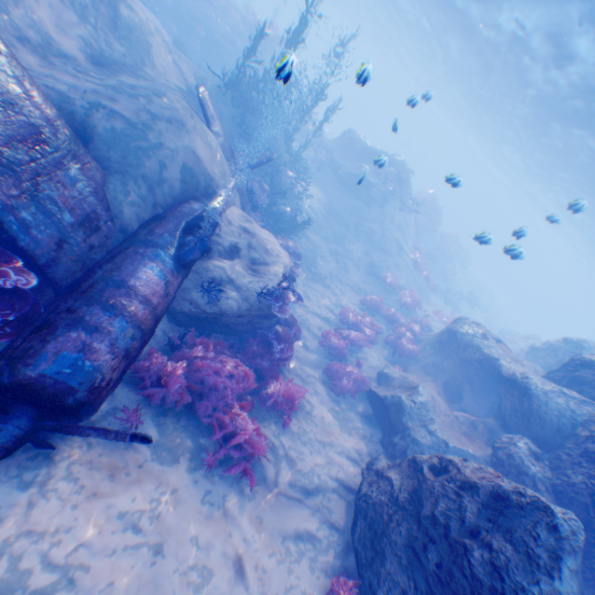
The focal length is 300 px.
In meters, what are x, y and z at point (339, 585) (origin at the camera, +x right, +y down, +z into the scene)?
(0.74, 5.12, 5.32)

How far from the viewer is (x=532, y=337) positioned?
19.6m

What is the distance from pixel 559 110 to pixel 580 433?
2105 cm

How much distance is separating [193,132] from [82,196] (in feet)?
11.5

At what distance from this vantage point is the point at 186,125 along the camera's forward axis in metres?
7.62

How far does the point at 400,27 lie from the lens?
31.4 metres

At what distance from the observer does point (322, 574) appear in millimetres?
5506

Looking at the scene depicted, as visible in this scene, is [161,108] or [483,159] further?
[483,159]

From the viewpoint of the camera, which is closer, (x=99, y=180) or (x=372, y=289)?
(x=99, y=180)

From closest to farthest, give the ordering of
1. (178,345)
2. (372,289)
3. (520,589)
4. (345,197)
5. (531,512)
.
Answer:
(520,589), (531,512), (178,345), (372,289), (345,197)

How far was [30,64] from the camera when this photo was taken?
6.17 meters

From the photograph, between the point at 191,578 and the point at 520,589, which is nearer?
the point at 520,589

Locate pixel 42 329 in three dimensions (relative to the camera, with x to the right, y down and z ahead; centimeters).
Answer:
(-352, 44, 412)

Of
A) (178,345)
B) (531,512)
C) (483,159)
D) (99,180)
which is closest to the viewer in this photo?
(531,512)

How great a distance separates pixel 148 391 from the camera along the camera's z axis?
5494 mm

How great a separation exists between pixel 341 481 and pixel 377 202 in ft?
61.7

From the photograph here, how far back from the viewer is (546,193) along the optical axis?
114 ft

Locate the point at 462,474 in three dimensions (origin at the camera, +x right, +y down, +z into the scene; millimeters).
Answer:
(2969, 3183, 5379)

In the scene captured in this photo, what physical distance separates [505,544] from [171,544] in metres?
4.93

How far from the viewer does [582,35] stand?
12537 mm

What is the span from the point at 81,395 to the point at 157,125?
6270mm

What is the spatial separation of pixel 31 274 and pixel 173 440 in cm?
365

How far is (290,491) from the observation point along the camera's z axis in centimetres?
643
